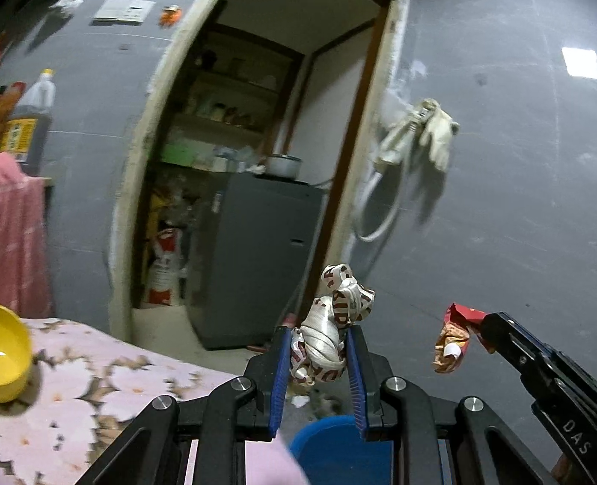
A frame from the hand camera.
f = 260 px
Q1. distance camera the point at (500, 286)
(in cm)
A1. 52.5

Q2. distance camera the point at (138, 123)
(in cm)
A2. 53.3

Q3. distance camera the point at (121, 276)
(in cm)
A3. 59.9

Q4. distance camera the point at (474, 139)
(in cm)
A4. 63.5

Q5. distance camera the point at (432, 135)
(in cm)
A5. 66.9

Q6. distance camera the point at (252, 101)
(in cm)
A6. 184.2

